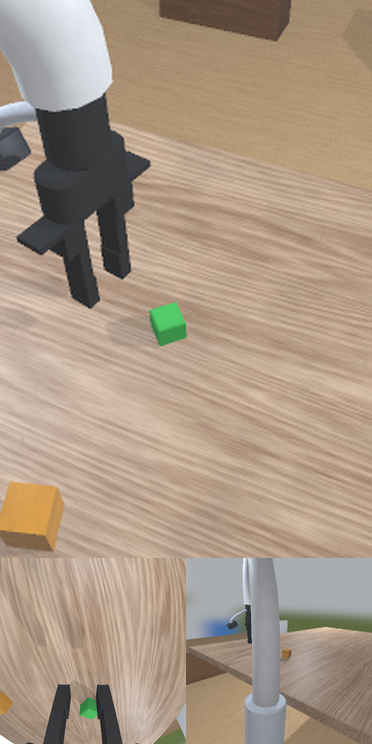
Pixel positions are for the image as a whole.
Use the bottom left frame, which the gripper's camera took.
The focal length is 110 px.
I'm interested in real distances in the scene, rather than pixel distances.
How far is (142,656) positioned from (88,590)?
0.321ft

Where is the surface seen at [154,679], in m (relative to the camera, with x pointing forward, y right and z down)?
(0.149, 0.094, 0.042)

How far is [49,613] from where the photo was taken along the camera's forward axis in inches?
4.09

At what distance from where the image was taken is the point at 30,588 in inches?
3.54

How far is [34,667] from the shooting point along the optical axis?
0.436 feet

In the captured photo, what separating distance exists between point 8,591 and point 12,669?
111 millimetres

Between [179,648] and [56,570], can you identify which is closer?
[56,570]

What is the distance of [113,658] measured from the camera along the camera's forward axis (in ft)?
0.426

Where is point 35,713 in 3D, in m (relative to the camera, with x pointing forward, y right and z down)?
(0.186, -0.118, 0.132)

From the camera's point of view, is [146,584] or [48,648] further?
[48,648]

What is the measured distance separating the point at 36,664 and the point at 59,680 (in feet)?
0.123

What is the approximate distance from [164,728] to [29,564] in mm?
506

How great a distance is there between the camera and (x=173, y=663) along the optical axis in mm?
139

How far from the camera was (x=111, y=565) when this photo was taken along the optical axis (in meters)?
0.085

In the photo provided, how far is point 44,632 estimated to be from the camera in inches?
4.43

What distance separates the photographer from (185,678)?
157 millimetres
